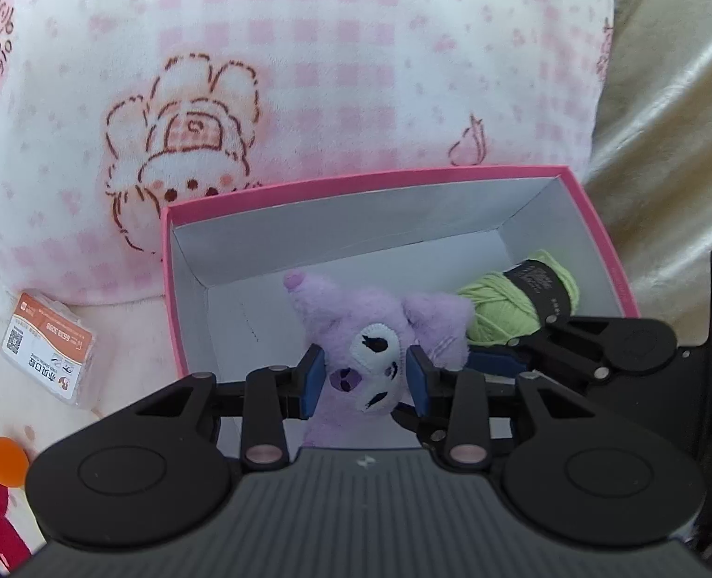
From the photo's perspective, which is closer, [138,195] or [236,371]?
[138,195]

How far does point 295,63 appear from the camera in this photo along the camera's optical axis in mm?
169

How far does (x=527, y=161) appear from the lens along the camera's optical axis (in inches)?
10.76

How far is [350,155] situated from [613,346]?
19.1cm

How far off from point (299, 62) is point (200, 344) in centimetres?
17.0

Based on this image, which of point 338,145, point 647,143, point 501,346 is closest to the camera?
point 501,346

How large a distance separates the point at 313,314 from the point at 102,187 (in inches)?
5.62

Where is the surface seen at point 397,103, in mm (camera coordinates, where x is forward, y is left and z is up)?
(208, -28, 124)

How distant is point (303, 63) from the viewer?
17.1 centimetres

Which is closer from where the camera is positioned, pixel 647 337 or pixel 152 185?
pixel 647 337

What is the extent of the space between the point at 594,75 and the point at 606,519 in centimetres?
40.6

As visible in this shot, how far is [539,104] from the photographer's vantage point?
247 mm

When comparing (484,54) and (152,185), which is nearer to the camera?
(152,185)

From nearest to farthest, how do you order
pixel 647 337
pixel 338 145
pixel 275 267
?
pixel 647 337, pixel 338 145, pixel 275 267

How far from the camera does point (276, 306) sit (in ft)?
0.81

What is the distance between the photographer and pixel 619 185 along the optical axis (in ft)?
1.54

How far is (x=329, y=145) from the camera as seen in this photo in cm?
20.6

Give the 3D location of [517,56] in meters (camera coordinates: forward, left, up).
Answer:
(0.210, -0.129, 0.185)

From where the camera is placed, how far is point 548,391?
0.267ft

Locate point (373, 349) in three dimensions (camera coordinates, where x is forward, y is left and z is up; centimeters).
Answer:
(15.4, -0.8, -2.7)

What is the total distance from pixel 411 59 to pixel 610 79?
1.481ft

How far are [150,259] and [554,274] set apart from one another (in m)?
0.29

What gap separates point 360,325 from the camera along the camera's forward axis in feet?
0.50
